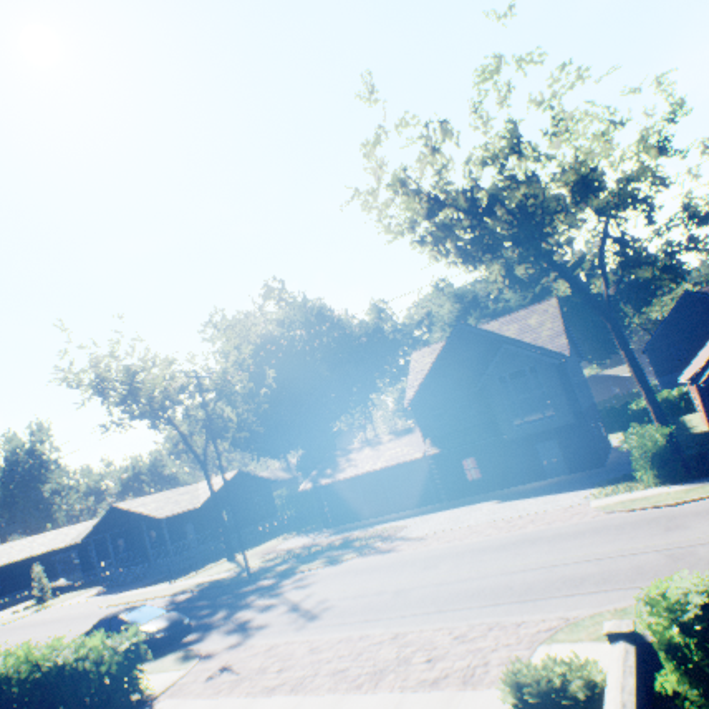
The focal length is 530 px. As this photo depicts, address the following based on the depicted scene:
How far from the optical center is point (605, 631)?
870 centimetres

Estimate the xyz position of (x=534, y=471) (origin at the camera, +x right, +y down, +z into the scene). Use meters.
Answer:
(11.11, 7.47, 34.24)

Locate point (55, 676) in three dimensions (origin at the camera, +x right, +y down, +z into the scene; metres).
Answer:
(-8.77, 9.46, 14.33)

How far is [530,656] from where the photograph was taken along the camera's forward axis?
10423 mm

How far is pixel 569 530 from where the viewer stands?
19674mm

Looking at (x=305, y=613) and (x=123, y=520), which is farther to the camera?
(x=123, y=520)

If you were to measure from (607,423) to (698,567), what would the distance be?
42371mm

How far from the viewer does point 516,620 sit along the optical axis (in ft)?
41.5

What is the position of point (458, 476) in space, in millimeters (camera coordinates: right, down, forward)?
(6829, 8369, 36367)

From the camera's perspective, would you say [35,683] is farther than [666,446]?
No

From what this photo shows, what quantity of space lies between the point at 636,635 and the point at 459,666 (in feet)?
12.4

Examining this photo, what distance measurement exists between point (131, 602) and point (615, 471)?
29526mm

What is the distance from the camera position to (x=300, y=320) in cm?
6727

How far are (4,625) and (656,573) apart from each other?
45.3 metres

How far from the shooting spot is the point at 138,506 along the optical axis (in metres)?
44.0

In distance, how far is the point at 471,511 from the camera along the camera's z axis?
3011cm

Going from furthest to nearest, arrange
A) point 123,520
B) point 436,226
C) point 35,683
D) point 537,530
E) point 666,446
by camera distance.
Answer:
point 123,520 > point 436,226 > point 666,446 > point 537,530 > point 35,683

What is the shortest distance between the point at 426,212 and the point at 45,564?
60.8 m

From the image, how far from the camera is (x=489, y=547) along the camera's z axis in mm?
20434

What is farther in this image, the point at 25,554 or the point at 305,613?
the point at 25,554

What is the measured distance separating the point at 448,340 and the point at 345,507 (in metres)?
14.9

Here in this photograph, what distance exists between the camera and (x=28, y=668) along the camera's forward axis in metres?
14.9

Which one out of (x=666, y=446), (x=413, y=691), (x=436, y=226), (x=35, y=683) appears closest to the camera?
(x=413, y=691)
